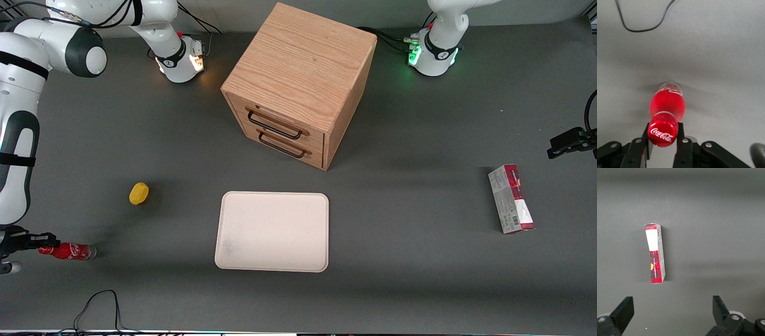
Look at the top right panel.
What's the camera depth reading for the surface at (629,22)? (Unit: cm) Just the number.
26.6

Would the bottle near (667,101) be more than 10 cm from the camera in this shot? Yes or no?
Yes.

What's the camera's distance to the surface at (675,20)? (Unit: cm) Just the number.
27.1

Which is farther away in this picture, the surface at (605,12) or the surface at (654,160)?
surface at (654,160)

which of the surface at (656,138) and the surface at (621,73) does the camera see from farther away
surface at (621,73)

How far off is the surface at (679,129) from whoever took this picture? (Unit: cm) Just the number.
13.3

